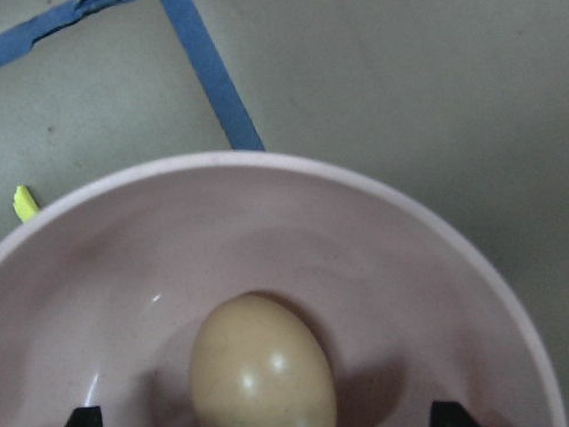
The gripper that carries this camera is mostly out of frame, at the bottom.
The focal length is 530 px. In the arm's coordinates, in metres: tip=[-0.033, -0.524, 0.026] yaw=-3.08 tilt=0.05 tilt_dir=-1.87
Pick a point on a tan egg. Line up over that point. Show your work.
Tan egg: at (262, 390)
Spot straight below the gripper: (262, 418)
Gap right in the picture: about 0.000 m
Gap up in the picture: about 0.010 m
Picture right, in the arm's axes = (cos(yaw), sin(yaw)) = (cos(-3.08), sin(-3.08)) = (-0.998, -0.062)
Picture up, in the arm's axes = (-sin(yaw), cos(yaw)) = (0.062, -0.998)
Move = gap right * picture right + gap up * picture up = 0.000 * (-0.998, -0.062) + 0.010 * (0.062, -0.998) = (0.001, -0.010) m
Goal = tip + move = (-0.033, -0.524) + (0.001, -0.010) = (-0.032, -0.534) m
Distance to move = sqrt(0.001^2 + (-0.010)^2) = 0.010 m
Lined up before moving (within 0.02 m)? 0.010 < 0.02, so yes
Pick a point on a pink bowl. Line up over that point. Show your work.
Pink bowl: at (55, 294)
Spot straight below the gripper: (262, 418)
Gap right in the picture: about -0.060 m
Gap up in the picture: about 0.039 m
Picture right, in the arm's axes = (cos(yaw), sin(yaw)) = (cos(-3.08), sin(-3.08)) = (-0.998, -0.062)
Picture up, in the arm's axes = (-sin(yaw), cos(yaw)) = (0.062, -0.998)
Move = gap right * picture right + gap up * picture up = -0.060 * (-0.998, -0.062) + 0.039 * (0.062, -0.998) = (0.062, -0.035) m
Goal = tip + move = (-0.033, -0.524) + (0.062, -0.035) = (0.029, -0.559) m
Distance to move = sqrt(0.062^2 + (-0.035)^2) = 0.071 m
Lined up before moving (within 0.02 m)? 0.071 >= 0.02, so no
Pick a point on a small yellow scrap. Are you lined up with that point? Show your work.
Small yellow scrap: at (22, 203)
Spot straight below the gripper: (262, 418)
Gap right in the picture: about -0.079 m
Gap up in the picture: about 0.065 m
Picture right, in the arm's axes = (cos(yaw), sin(yaw)) = (cos(-3.08), sin(-3.08)) = (-0.998, -0.062)
Picture up, in the arm's axes = (-sin(yaw), cos(yaw)) = (0.062, -0.998)
Move = gap right * picture right + gap up * picture up = -0.079 * (-0.998, -0.062) + 0.065 * (0.062, -0.998) = (0.083, -0.060) m
Goal = tip + move = (-0.033, -0.524) + (0.083, -0.060) = (0.050, -0.584) m
Distance to move = sqrt(0.083^2 + (-0.060)^2) = 0.102 m
Lined up (within 0.02 m)? 0.102 >= 0.02, so no
